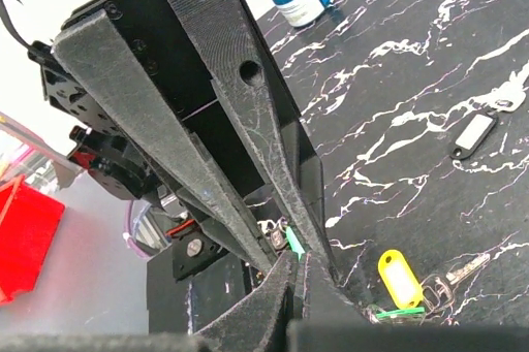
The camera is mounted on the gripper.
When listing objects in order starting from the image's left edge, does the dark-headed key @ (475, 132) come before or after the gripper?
after
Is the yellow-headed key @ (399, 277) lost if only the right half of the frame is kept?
no
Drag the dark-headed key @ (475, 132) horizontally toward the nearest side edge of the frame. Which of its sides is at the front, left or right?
right
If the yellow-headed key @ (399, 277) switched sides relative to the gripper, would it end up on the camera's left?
yes
